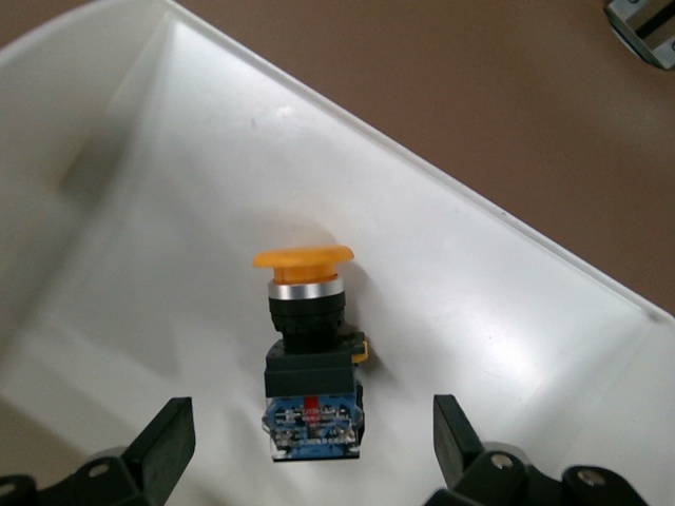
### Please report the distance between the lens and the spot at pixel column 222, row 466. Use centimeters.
17.8cm.

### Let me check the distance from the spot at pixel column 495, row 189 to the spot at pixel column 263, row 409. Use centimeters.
29.7cm.

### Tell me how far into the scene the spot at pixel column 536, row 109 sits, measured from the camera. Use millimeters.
376mm.

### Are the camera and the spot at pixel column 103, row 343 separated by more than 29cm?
No.

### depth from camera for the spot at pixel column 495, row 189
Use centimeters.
37.8cm.

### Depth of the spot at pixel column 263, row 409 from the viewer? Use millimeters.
178mm.

